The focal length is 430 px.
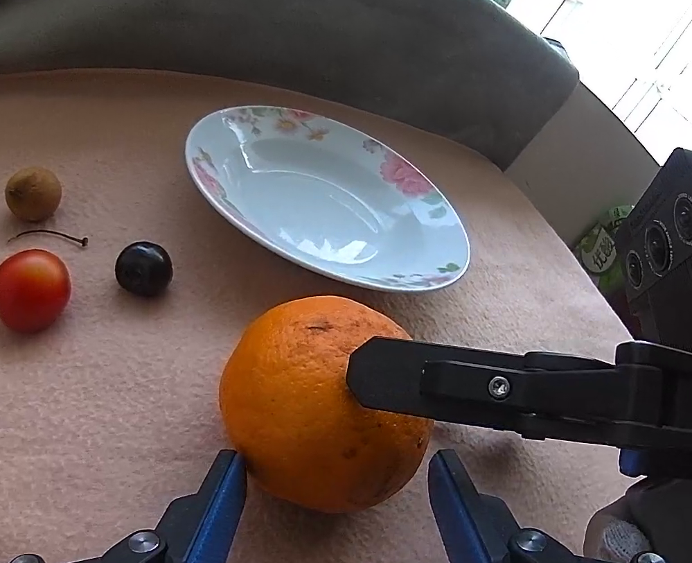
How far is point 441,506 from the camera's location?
0.314 ft

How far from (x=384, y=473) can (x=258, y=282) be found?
4.67 inches

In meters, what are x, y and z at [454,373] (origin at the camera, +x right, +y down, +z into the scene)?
(0.024, 0.020, 0.091)

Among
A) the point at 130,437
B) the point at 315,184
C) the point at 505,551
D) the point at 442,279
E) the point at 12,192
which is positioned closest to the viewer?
the point at 505,551

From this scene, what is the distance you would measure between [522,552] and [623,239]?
16.2 centimetres

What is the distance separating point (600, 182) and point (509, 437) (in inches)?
25.51

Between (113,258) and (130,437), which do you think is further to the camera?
(113,258)

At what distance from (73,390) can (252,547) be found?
0.270ft

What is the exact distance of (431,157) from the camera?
0.421 metres

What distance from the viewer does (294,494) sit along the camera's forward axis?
0.356 feet

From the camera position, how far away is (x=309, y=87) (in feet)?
1.203

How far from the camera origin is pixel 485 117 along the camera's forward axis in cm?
46.8

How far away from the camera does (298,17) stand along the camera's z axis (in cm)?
30.0

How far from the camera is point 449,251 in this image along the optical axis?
256mm

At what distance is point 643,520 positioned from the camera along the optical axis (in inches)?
3.94

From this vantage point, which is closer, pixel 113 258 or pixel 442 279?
pixel 113 258

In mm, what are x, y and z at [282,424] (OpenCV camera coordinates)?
(-17, 37, 106)

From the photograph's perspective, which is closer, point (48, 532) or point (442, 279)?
point (48, 532)

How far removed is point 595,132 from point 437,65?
0.329 meters

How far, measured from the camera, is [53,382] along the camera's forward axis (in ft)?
0.401

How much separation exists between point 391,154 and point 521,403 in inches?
10.22

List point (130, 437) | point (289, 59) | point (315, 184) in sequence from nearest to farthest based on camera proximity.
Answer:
point (130, 437) < point (315, 184) < point (289, 59)

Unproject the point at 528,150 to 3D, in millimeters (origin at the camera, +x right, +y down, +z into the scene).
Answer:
(253, -191, 541)
